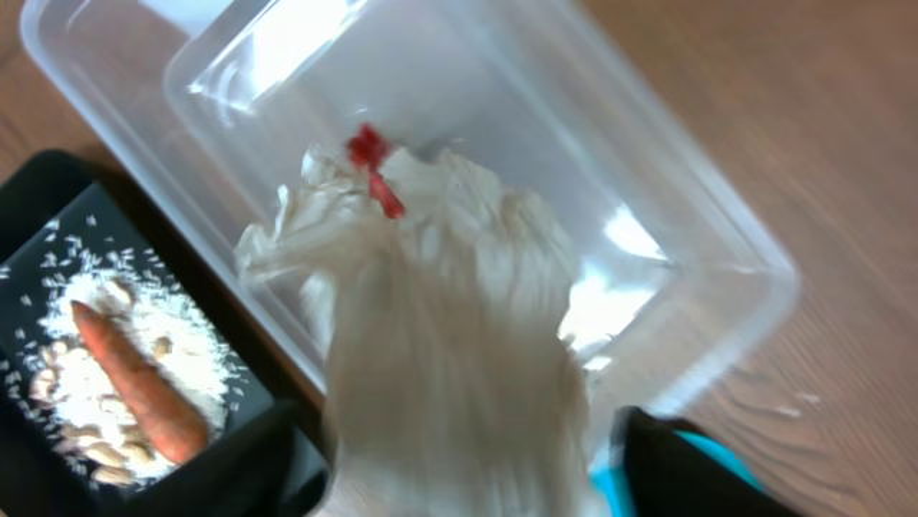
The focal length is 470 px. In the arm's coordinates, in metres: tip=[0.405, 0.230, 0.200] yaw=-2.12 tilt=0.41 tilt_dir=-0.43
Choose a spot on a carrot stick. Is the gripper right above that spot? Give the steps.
Carrot stick: at (169, 421)
Spot straight below the gripper: (474, 296)
Offset right in the image ≈ -0.191 m
Offset up in the image ≈ -0.081 m
Image right, in the arm's axes = (cos(yaw), sin(yaw)) = (cos(-2.12), sin(-2.12)) = (-0.522, -0.853)
Image up, in the arm's axes = (-sin(yaw), cos(yaw)) = (0.853, -0.522)
Move = offset right × image right + offset up × image up = -0.191 × (-0.522, -0.853) + (-0.081) × (0.853, -0.522) = (0.031, 0.205) m
New position = tip + move = (0.405, 0.230) + (0.031, 0.205) = (0.436, 0.435) m
Length of the move = √(0.031² + 0.205²) = 0.207 m
Lined up (within 0.02 m)? 0.207 ≥ 0.02, so no
